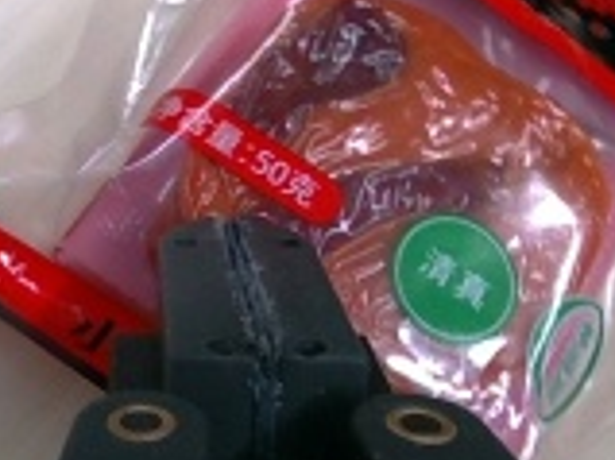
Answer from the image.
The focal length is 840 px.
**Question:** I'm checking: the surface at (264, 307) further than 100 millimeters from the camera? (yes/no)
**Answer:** no

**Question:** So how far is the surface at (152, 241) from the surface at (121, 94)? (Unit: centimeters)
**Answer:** about 4.3 centimeters

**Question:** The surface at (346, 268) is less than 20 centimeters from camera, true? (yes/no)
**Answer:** yes

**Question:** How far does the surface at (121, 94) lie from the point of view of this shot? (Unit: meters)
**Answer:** about 0.135 meters

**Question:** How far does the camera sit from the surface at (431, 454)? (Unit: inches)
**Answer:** about 2.7 inches

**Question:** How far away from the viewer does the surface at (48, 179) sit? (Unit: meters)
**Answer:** about 0.124 meters

